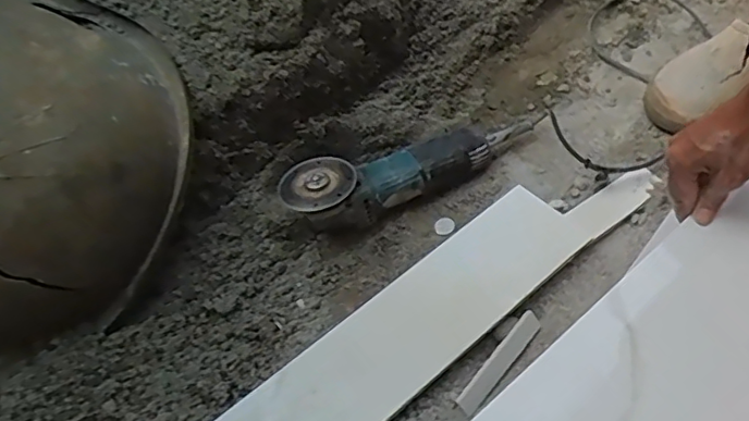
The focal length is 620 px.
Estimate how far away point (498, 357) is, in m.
0.625
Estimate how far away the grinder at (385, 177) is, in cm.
77.1
